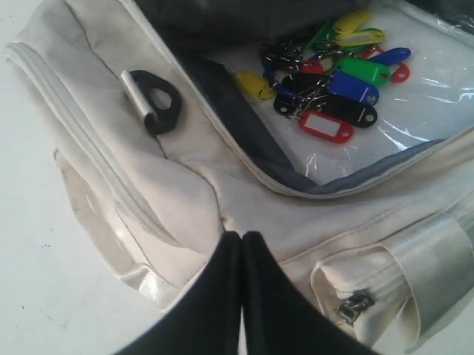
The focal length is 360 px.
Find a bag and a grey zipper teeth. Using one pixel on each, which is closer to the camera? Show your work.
Bag: pixel (372, 240), depth ≈ 17.7 cm
Grey zipper teeth: pixel (48, 84), depth ≈ 20.9 cm
Depths: 17.7 < 20.9
Closer: bag
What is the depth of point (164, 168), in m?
0.187
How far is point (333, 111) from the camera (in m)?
0.312
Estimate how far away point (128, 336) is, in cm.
30.1
